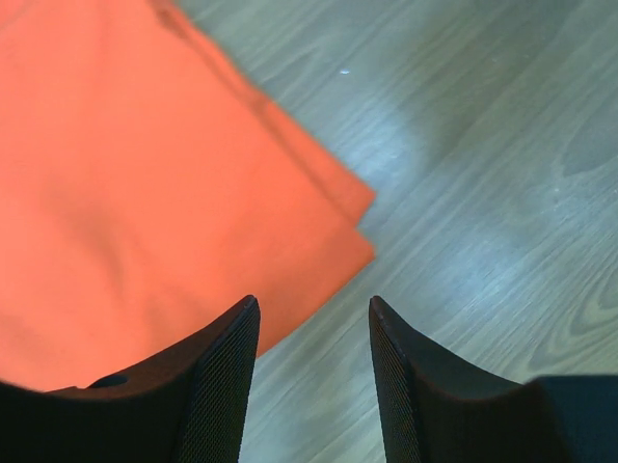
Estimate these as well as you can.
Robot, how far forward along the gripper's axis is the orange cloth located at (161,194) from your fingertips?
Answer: Estimated 0.076 meters.
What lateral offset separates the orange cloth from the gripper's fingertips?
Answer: That's 0.080 meters to the left.
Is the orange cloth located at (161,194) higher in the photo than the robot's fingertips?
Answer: Yes.
